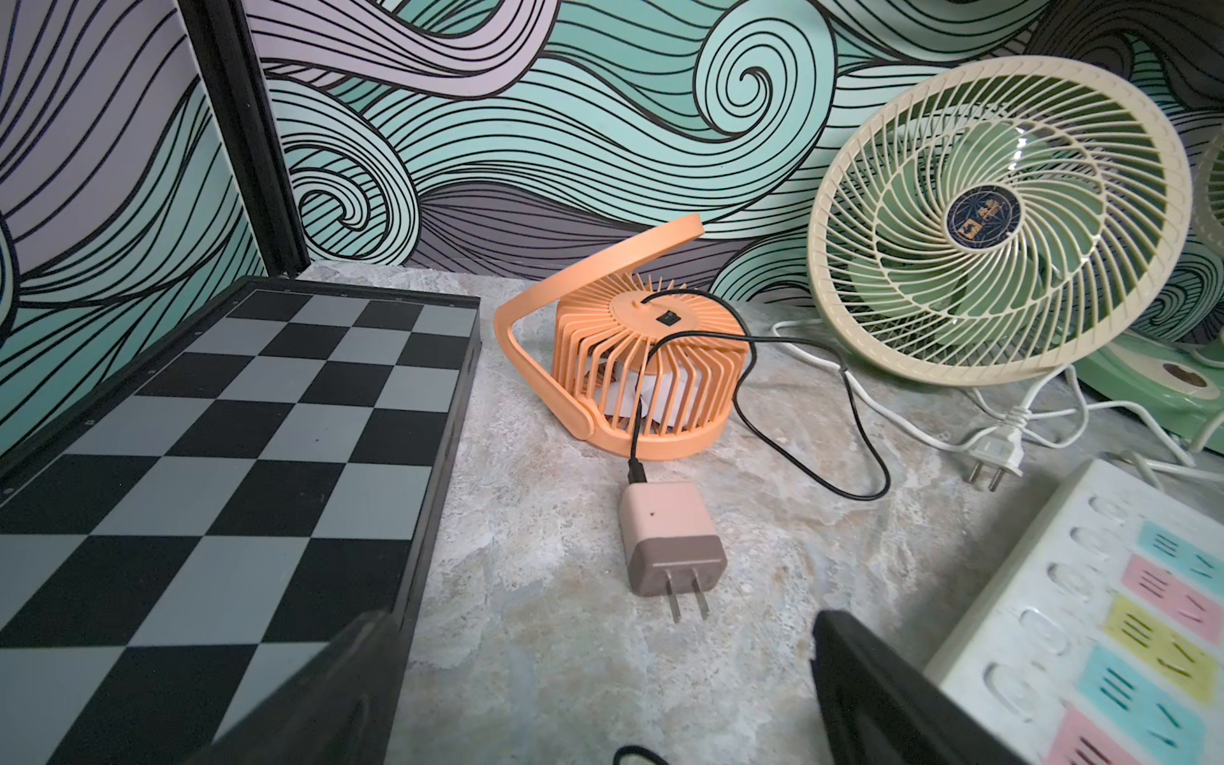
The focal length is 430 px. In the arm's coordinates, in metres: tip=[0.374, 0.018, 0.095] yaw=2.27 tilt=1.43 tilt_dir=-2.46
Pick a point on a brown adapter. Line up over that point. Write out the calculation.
Brown adapter: at (668, 550)
Going straight down, the gripper lands at: (584, 728)
Error right in the image ~ 0.035 m
Error up in the image ~ 0.067 m
Image right, in the arm's axes = (cos(yaw), sin(yaw)) = (cos(2.27), sin(2.27)) = (-0.644, 0.765)
Image up, in the arm's axes = (-sin(yaw), cos(yaw)) = (-0.765, -0.644)
Move = error right * image right + error up * image up = 0.035 * (-0.644, 0.765) + 0.067 * (-0.765, -0.644) = (-0.074, -0.016) m
Target = tip + move = (0.374, 0.018) + (-0.074, -0.016) = (0.300, 0.002) m
Length of the move = sqrt((-0.074)**2 + (-0.016)**2) = 0.076 m
Lined up to begin with (within 0.02 m)? 0.076 >= 0.02, so no
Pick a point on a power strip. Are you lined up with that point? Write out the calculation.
Power strip: at (1092, 630)
Going straight down, the gripper lands at: (584, 728)
Error right in the image ~ 0.214 m
Error up in the image ~ 0.043 m
Image right, in the arm's axes = (cos(yaw), sin(yaw)) = (cos(2.27), sin(2.27)) = (-0.644, 0.765)
Image up, in the arm's axes = (-sin(yaw), cos(yaw)) = (-0.765, -0.644)
Move = error right * image right + error up * image up = 0.214 * (-0.644, 0.765) + 0.043 * (-0.765, -0.644) = (-0.171, 0.136) m
Target = tip + move = (0.374, 0.018) + (-0.171, 0.136) = (0.203, 0.154) m
Length of the move = sqrt((-0.171)**2 + 0.136**2) = 0.218 m
Lined up (within 0.02 m)? 0.218 >= 0.02, so no
